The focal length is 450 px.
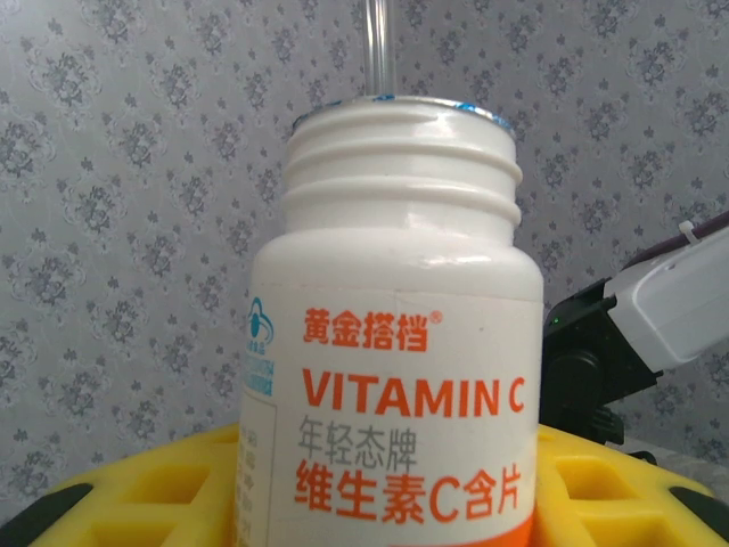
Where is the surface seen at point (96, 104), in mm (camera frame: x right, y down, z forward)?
(-290, -180, 469)

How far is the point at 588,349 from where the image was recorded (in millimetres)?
285

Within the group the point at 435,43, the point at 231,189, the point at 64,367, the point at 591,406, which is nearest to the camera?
the point at 591,406

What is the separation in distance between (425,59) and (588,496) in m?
0.77

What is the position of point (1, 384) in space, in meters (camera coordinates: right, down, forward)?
(-0.360, 0.108, 0.432)

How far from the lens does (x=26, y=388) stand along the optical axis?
1.469 feet

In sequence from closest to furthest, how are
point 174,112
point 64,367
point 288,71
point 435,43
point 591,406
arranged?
point 591,406 < point 64,367 < point 174,112 < point 288,71 < point 435,43

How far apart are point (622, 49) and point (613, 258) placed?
0.896 ft

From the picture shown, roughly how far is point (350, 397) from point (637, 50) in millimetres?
674

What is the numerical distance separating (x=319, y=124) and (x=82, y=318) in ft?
1.72

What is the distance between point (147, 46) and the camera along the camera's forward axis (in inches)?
19.75

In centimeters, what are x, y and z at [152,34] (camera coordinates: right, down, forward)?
(-24.8, -27.3, 50.3)

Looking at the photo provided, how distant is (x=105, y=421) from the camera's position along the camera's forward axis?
510mm

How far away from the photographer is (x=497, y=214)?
0.06 m

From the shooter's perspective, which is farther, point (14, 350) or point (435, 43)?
point (435, 43)

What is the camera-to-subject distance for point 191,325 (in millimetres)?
584

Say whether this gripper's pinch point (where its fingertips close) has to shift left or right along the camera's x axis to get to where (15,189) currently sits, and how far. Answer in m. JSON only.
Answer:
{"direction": "left", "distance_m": 0.342}

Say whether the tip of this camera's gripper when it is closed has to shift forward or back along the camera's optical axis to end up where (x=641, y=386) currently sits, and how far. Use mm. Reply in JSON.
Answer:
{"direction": "forward", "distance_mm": 185}

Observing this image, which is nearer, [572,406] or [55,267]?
[572,406]

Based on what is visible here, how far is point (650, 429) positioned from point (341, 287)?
2.531 ft

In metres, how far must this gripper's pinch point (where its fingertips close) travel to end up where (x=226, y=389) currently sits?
0.59

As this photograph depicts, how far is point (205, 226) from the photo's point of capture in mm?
584

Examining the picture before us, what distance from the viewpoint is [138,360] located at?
53.4cm

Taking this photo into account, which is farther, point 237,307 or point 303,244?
point 237,307

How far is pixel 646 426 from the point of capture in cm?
66.0

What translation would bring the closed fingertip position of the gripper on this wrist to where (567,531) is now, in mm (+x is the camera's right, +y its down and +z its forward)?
(24, -2, -37)

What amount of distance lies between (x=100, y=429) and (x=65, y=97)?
0.36 meters
